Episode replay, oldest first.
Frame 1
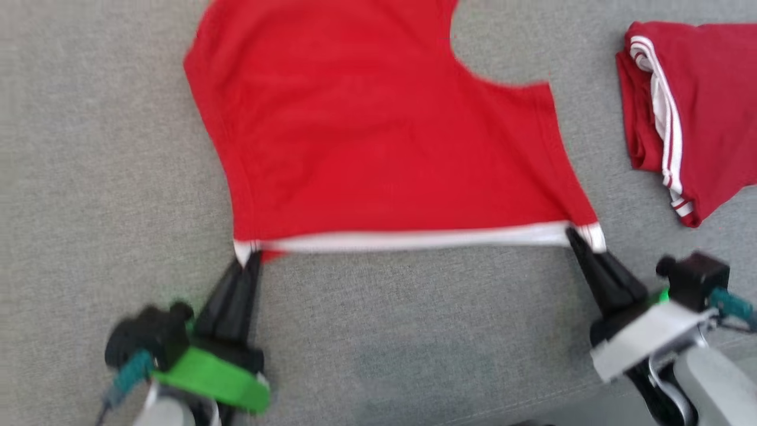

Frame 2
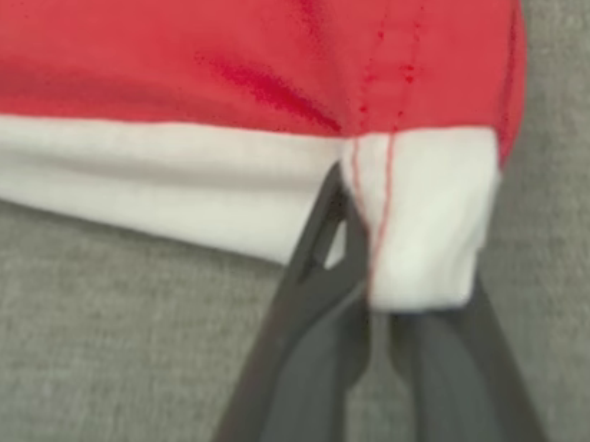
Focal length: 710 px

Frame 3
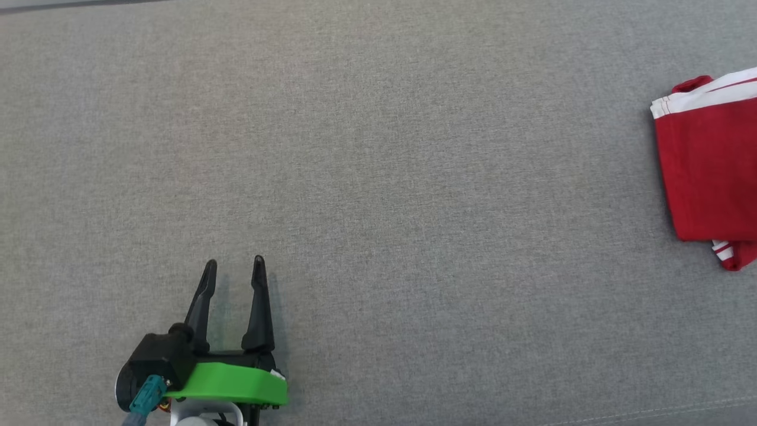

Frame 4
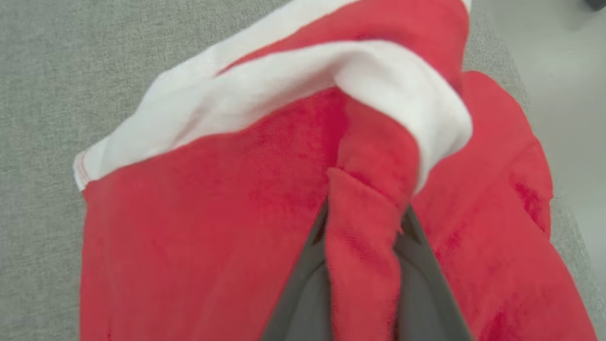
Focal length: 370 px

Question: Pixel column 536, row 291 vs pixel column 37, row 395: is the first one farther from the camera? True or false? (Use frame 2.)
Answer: false

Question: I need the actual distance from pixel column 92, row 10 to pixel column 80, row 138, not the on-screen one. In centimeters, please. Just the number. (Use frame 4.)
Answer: 7.5

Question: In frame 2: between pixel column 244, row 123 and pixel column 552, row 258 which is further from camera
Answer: pixel column 244, row 123

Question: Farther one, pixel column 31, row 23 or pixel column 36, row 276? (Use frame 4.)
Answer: pixel column 31, row 23

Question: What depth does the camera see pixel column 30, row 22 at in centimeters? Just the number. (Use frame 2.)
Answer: 15.4

